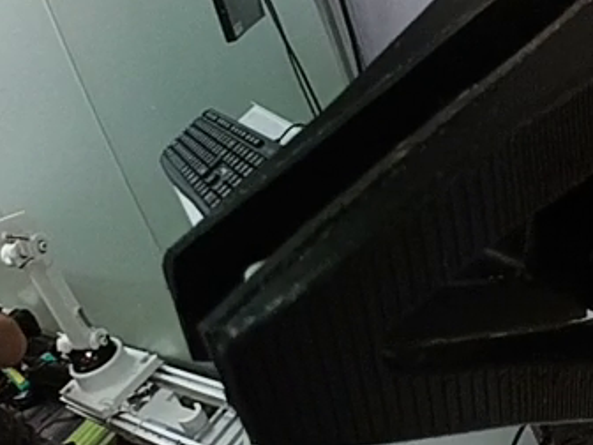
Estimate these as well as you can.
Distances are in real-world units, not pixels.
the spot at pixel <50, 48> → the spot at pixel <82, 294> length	1.11 meters
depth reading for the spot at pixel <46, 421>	2.46 meters
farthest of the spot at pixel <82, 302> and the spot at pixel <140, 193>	The spot at pixel <82, 302>
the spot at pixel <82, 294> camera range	2.40 meters
